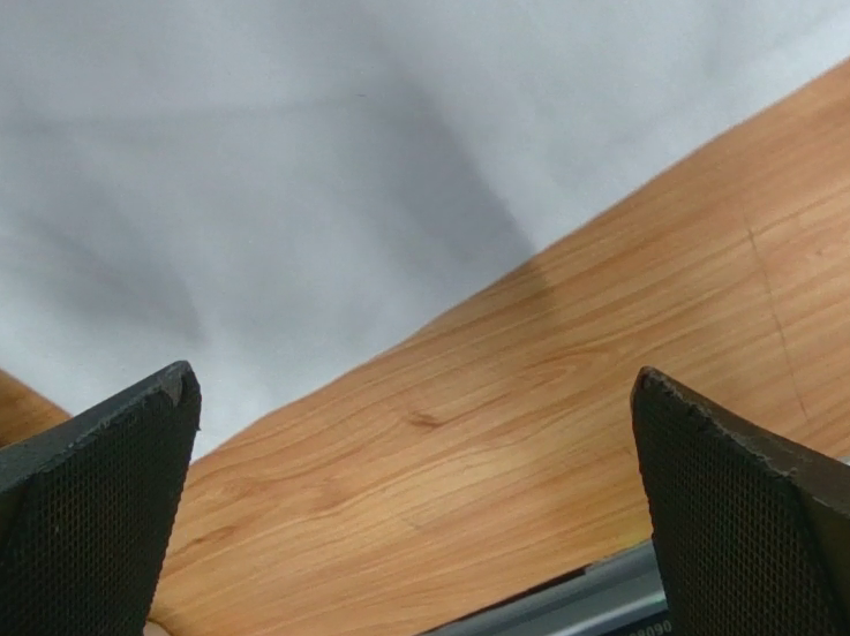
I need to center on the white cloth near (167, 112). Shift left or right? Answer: left
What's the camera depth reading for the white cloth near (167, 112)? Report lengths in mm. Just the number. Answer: 136
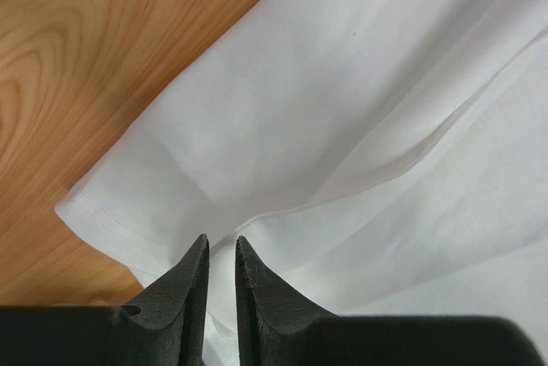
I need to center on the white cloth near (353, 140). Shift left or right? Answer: right
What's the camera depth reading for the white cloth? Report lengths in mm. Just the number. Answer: 162
